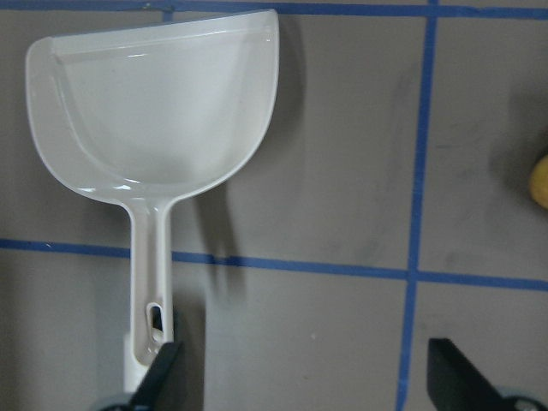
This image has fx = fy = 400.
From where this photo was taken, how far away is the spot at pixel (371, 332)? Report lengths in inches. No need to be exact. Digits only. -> 15
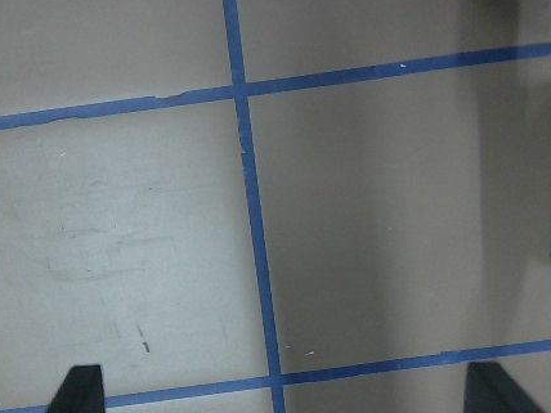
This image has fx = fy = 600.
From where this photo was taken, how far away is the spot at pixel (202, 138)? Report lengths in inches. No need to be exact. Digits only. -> 18
